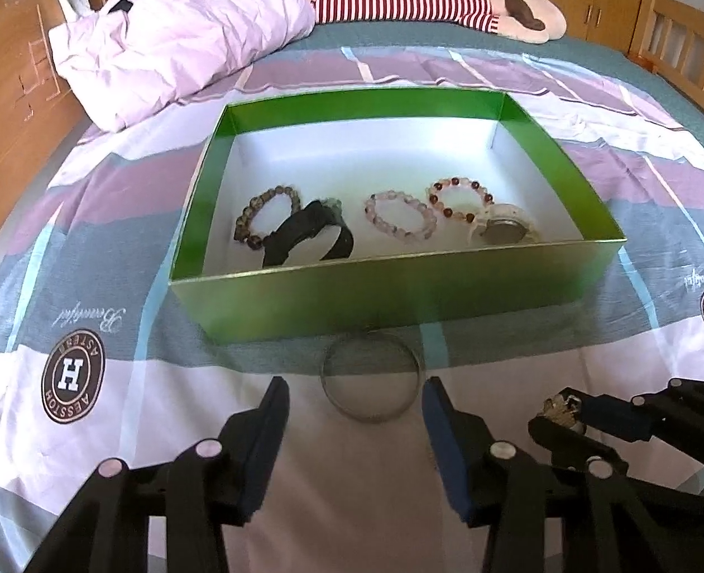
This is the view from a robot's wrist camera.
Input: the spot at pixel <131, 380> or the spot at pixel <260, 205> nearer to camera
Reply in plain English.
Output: Between the spot at pixel <131, 380> and the spot at pixel <260, 205>, the one that comes first in depth is the spot at pixel <131, 380>.
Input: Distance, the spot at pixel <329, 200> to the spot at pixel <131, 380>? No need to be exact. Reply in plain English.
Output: The spot at pixel <131, 380> lies at a distance from the spot at pixel <329, 200> of about 211mm.
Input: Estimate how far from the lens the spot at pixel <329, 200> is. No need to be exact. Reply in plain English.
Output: In camera coordinates, the spot at pixel <329, 200> has a depth of 284mm.
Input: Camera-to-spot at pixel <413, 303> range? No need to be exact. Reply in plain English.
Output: The camera is separated from the spot at pixel <413, 303> by 199mm.
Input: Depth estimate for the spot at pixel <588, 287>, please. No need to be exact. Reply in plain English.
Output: The distance between the lens and the spot at pixel <588, 287> is 213mm.
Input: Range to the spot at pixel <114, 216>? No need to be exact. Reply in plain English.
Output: The distance between the lens and the spot at pixel <114, 216> is 302mm.
